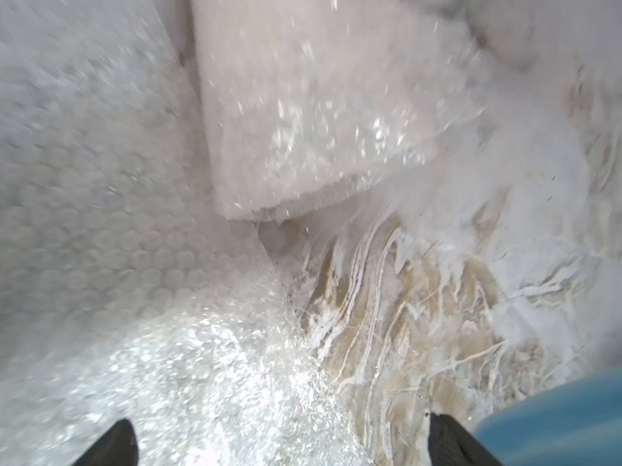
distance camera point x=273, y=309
20.3 centimetres
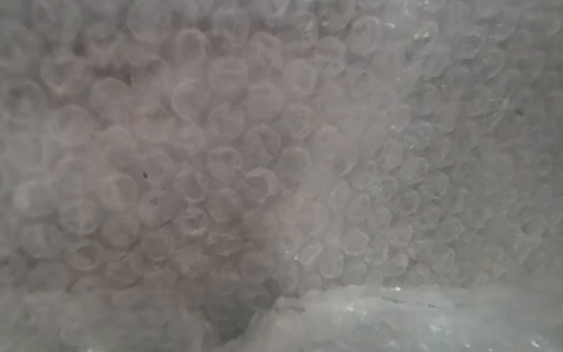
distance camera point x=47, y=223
8.0 centimetres
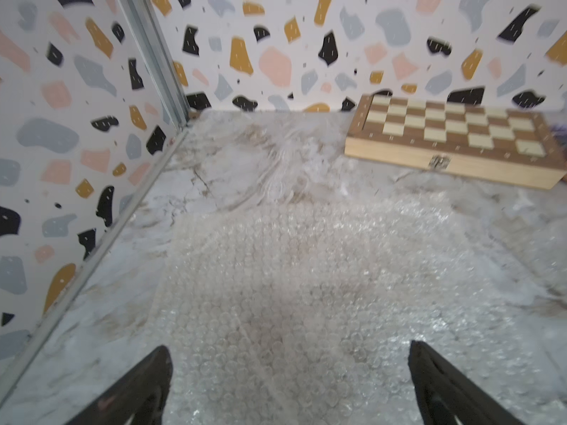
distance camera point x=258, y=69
44.7 centimetres
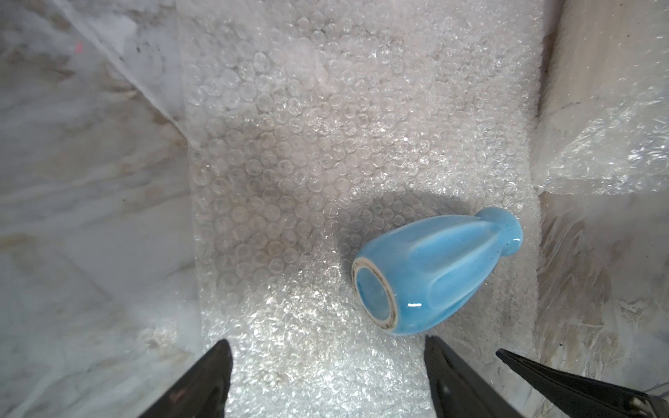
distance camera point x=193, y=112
12.9 centimetres
